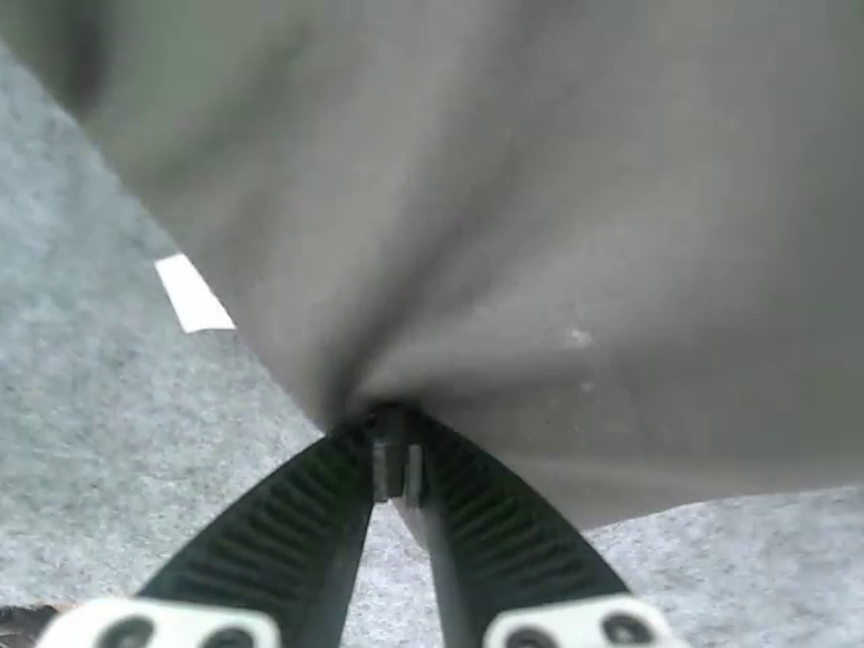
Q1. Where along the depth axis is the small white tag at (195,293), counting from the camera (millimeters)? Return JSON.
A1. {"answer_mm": 124}

